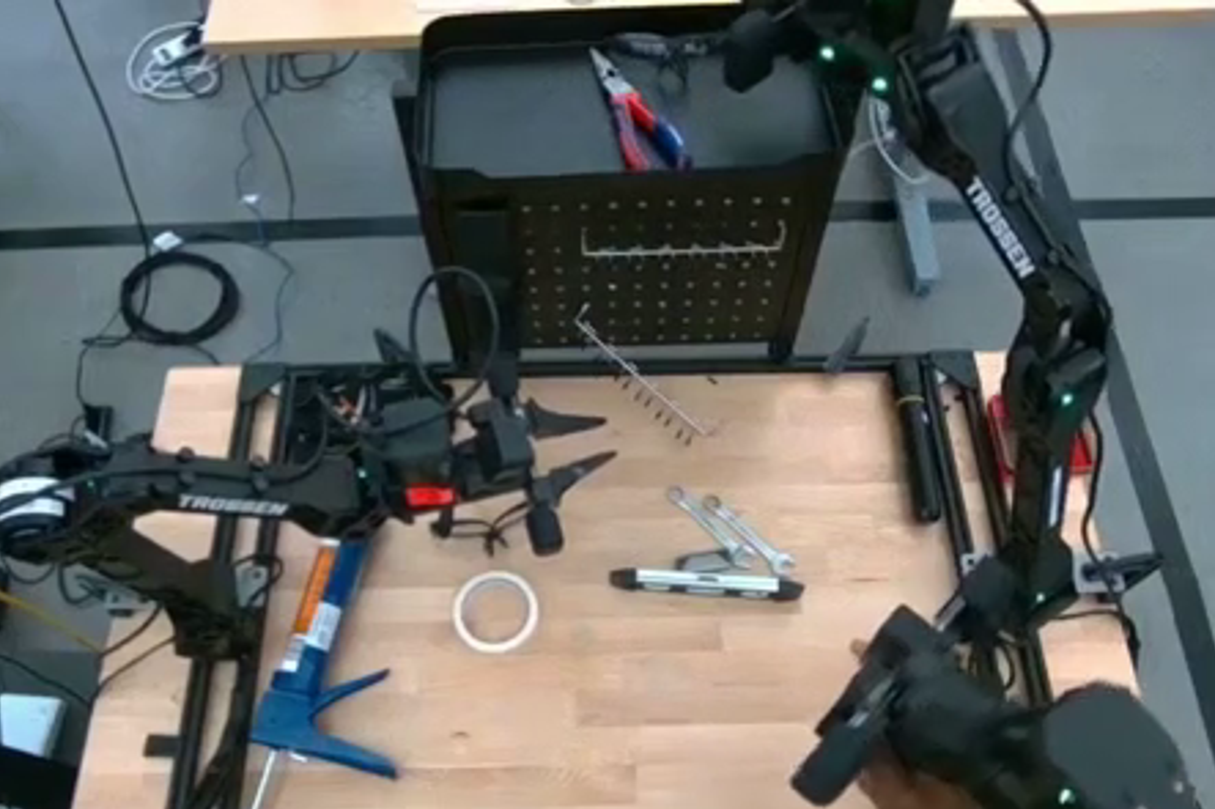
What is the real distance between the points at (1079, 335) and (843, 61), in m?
0.318
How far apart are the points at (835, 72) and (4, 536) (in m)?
0.792
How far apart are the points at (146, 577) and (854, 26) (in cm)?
80.2
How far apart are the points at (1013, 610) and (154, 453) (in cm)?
84.5
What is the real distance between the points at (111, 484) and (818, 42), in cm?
70.0
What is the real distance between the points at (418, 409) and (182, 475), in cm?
19.6
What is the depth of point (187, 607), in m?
0.883
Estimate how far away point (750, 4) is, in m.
0.817
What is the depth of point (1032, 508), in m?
0.857
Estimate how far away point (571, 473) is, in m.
0.833
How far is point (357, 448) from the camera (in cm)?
80.8
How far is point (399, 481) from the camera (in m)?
0.771
